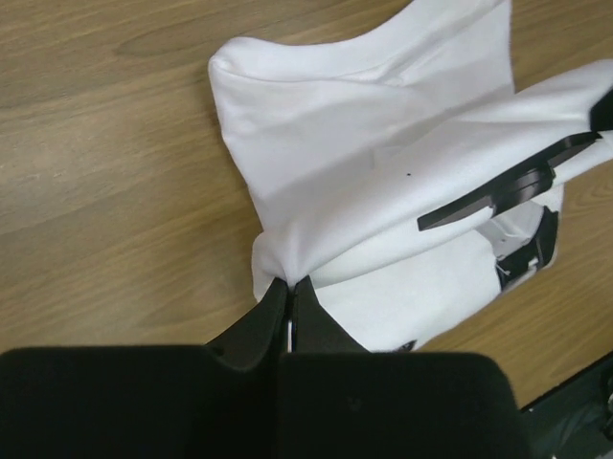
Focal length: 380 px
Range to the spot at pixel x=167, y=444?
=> It's 2.9 centimeters away.
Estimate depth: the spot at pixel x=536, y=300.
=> Close to 34.5 centimeters.
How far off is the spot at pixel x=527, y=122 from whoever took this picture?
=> Maybe 18.5 centimeters.
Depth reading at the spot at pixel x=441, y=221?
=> Estimated at 16.3 centimeters.
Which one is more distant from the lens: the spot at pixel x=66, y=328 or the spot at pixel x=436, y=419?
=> That's the spot at pixel x=66, y=328.
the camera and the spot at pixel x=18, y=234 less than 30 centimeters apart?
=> yep
